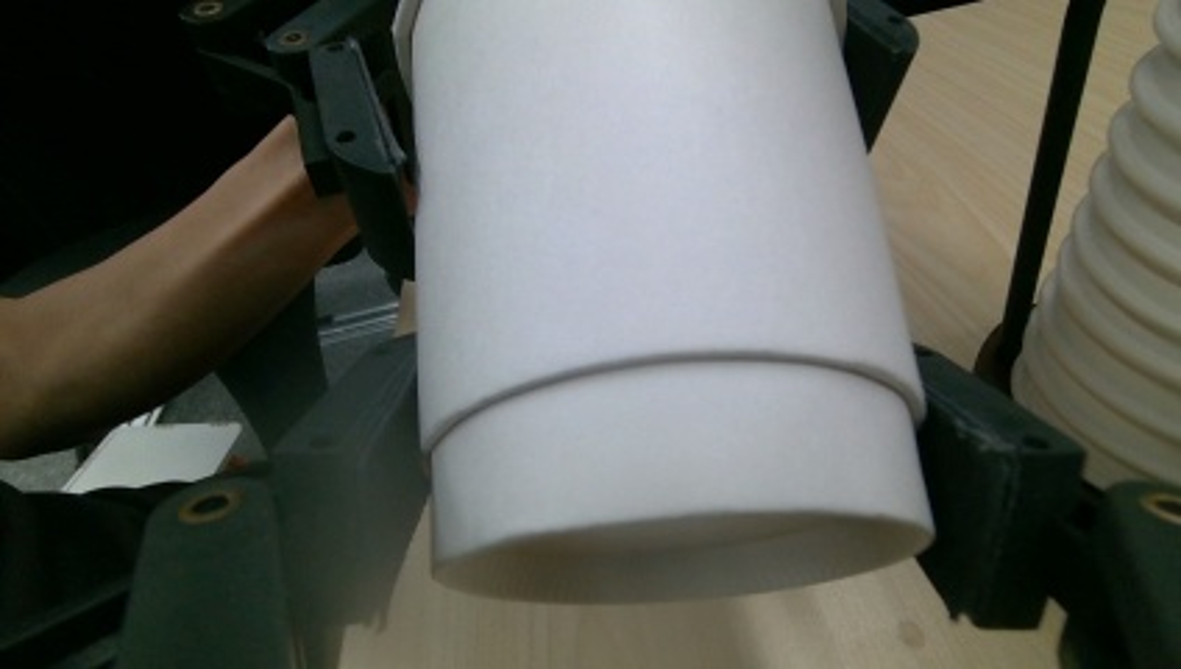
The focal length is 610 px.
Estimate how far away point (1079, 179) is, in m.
0.274
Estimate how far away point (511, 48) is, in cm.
6.9
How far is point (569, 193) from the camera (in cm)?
6.2
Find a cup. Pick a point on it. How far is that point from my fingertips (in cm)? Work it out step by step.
Where the fingertips would meet: at (637, 368), depth ≈ 11.2 cm
Cup: at (653, 277), depth ≈ 5.7 cm
Ahead = object depth - fingertip depth = 5.7 - 11.2 = -5.5 cm
Right of the fingertips ≈ -0.3 cm
Down from the fingertips ≈ -1.2 cm
Distance = sqrt(ahead^2 + right^2 + down^2) = sqrt((-5.5)^2 + (-0.3)^2 + (-1.2)^2) = 5.6 cm
